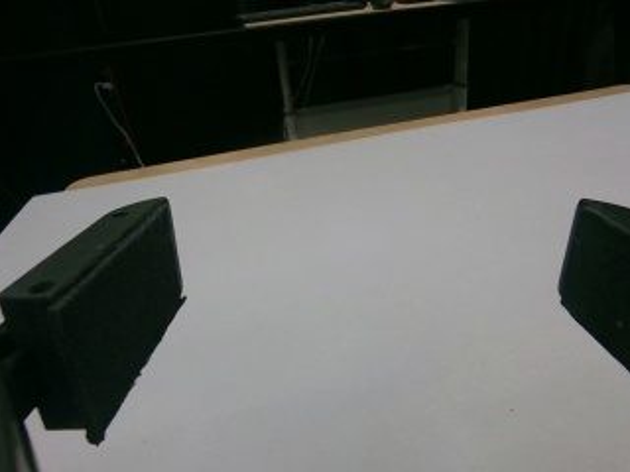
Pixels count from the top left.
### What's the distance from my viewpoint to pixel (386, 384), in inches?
7.3 in.

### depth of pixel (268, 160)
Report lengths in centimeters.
46.6 cm.

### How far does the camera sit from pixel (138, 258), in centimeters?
8.2 cm.

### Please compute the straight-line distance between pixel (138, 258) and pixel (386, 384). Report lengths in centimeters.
13.5 cm.

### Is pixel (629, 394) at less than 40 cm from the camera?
Yes.

